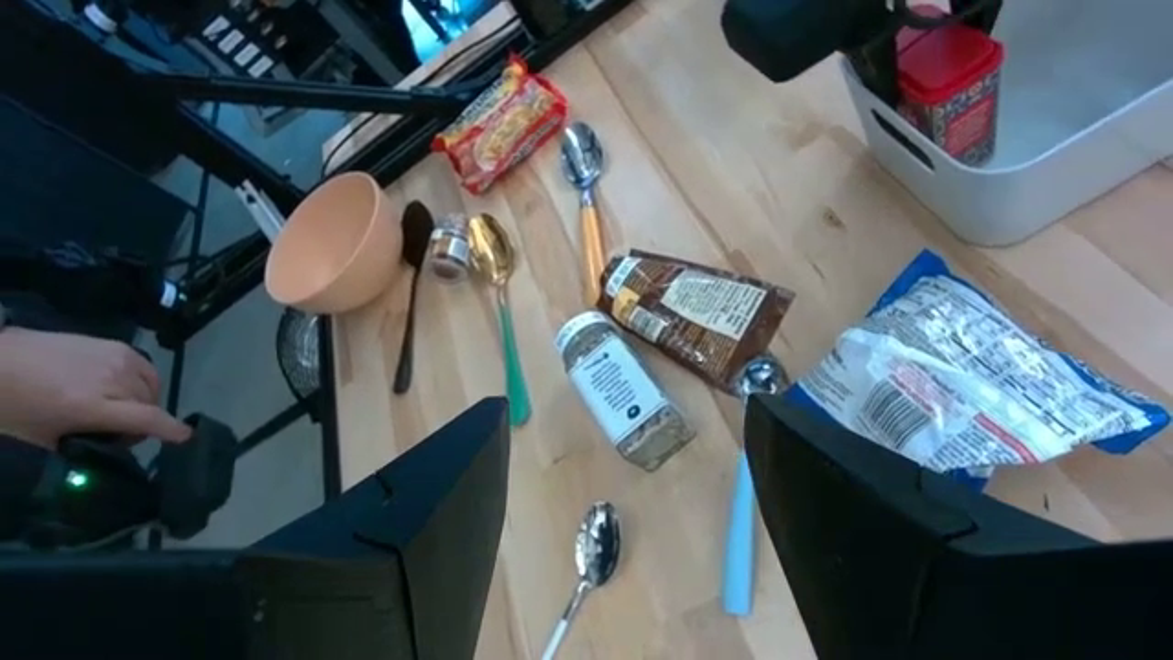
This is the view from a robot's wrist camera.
* **the jar near (642, 422) camera depth:** 14.0 in
* **the jar near (642, 422) actual length:** 4.4 in
* **the jar near (642, 422) grip opening:** 1.7 in
* **the metal spoon near (490, 248) distance to camera:** 20.6 in
